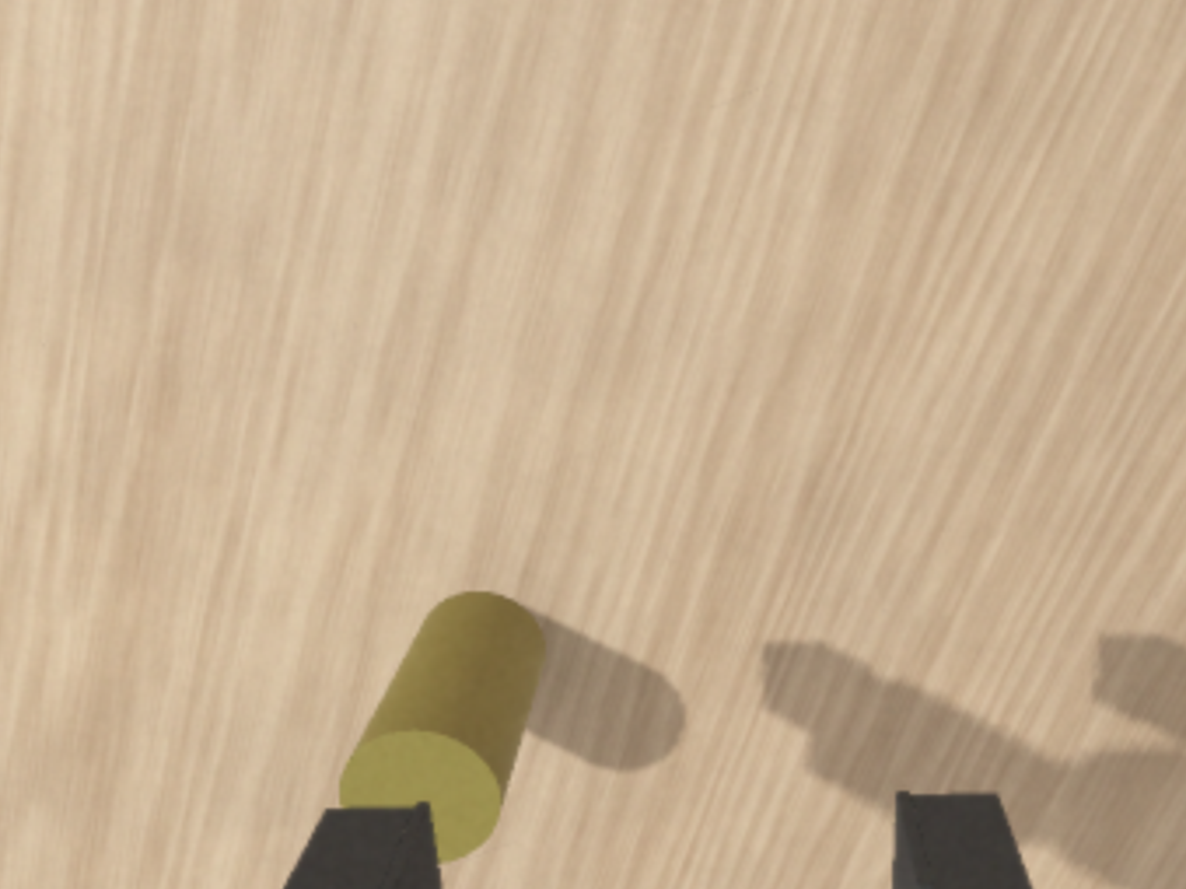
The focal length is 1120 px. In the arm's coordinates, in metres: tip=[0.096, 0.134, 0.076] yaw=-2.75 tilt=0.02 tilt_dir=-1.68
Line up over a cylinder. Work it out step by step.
Cylinder: pixel (453, 719)
Going straight down, the gripper lands at: (686, 538)
Error right in the image ≈ -0.042 m
Error up in the image ≈ -0.013 m
Image right, in the arm's axes = (cos(yaw), sin(yaw)) = (cos(-2.75), sin(-2.75)) = (-0.924, -0.382)
Image up, in the arm's axes = (-sin(yaw), cos(yaw)) = (0.382, -0.924)
Move = error right * image right + error up * image up = -0.042 * (-0.924, -0.382) + (-0.013) * (0.382, -0.924) = (0.034, 0.028) m
Target = tip + move = (0.096, 0.134) + (0.034, 0.028) = (0.130, 0.162) m
Distance to move = sqrt(0.034^2 + 0.028^2) = 0.044 m
Already lined up (within 0.02 m)? 0.044 >= 0.02, so no
